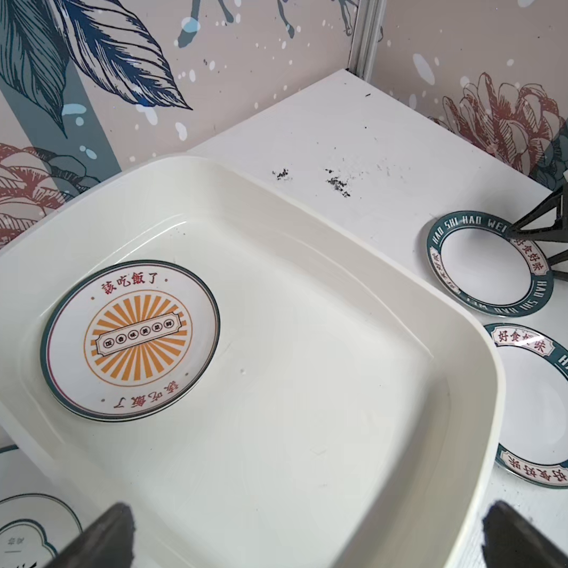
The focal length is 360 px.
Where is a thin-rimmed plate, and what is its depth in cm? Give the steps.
Location: (557, 428)
Endpoints: (544, 335), (557, 487)
Size in pixels = sqrt((557 - 544)**2 + (487 - 335)**2) = 153 px
Actual size ~ 16.9 cm
Depth = focal length * actual size / size in pixels = 360 * 16.9 / 153 = 39.8 cm
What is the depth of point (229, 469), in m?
0.35
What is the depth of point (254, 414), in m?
0.38
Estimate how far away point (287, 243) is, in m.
0.46
